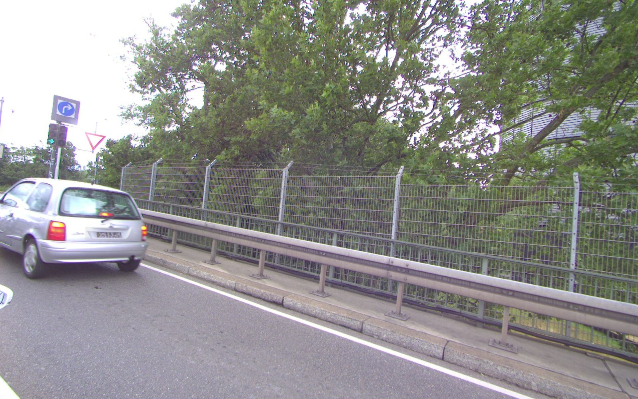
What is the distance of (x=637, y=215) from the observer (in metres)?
5.58

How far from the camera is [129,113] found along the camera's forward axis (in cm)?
1975

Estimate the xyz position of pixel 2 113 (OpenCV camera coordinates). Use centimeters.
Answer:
(-2184, -630, 2251)

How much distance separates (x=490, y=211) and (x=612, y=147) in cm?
257

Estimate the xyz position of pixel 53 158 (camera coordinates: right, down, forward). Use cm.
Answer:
(-3330, -607, 4100)

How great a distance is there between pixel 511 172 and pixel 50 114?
16.8 meters

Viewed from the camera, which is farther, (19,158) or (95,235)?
(19,158)

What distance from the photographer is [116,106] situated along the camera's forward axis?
19.2 metres

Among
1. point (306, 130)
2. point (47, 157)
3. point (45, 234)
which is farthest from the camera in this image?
point (47, 157)

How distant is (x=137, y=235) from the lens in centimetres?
508

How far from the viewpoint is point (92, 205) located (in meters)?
5.04

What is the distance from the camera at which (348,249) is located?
5073mm

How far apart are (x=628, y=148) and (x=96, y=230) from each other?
8959 mm

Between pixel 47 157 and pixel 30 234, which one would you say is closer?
pixel 30 234

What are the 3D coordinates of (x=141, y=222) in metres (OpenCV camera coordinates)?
(-2.84, 0.22, 5.19)

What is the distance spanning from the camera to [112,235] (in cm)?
477

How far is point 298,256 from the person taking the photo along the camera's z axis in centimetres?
552

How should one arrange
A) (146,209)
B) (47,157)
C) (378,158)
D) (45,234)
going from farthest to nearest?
(47,157) > (378,158) > (146,209) > (45,234)

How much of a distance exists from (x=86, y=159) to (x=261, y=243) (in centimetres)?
5293

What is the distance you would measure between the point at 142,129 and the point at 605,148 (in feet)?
63.7

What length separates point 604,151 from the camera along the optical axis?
6.01 meters

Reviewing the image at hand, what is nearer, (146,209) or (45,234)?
(45,234)

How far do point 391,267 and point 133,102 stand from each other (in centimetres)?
2081
